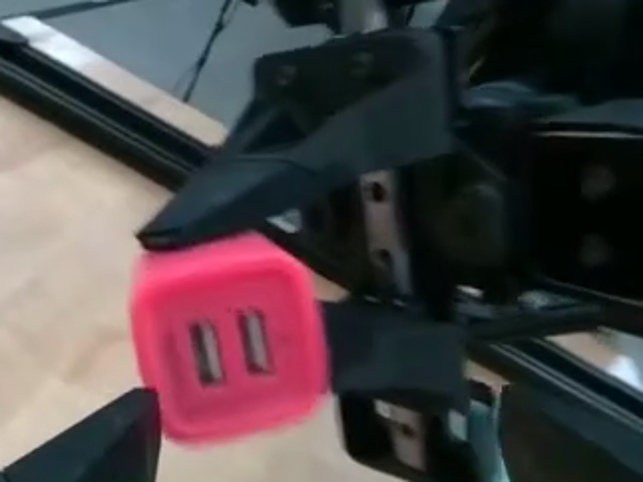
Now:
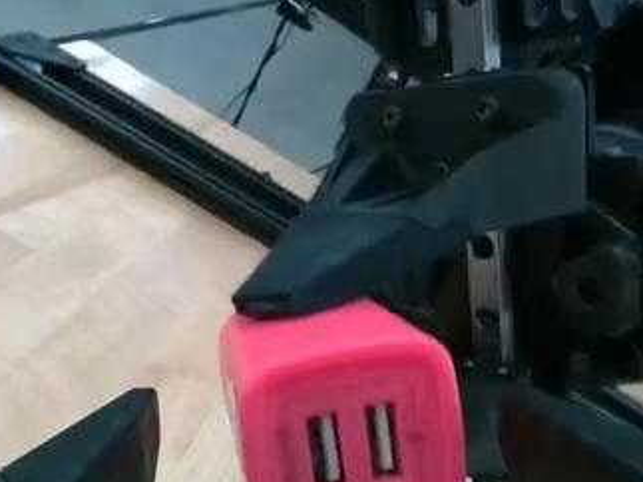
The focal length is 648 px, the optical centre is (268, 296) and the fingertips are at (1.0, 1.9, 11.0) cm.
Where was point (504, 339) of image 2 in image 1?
[401, 275]
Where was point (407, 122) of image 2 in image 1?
[301, 80]
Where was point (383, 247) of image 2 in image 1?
[265, 188]
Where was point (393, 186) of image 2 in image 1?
[288, 137]
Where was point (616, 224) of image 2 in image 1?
[486, 167]
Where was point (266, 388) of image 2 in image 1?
[152, 302]
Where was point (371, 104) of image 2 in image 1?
[269, 65]
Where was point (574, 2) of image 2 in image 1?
out of view
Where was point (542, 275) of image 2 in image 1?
[427, 215]
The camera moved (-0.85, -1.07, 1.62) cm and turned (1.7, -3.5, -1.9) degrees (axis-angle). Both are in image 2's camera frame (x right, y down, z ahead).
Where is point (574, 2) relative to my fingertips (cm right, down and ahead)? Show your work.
In image 1: out of view, so can't triangulate
Depth ≈ 13.5 cm
Right of the camera = (x - centre x) × depth / focal length = (574 - 268) × 13.5 / 648 = 6.4 cm
Down from the camera = (y - centre y) × depth / focal length = (2 - 296) × 13.5 / 648 = -6.1 cm
Offset = (right, down, depth) - fingertips = (6.4, -6.1, 13.5) - (1.0, 1.9, 11.0) = (5.4, -8.0, 2.5) cm
Would the fingertips close on that exact spot? no
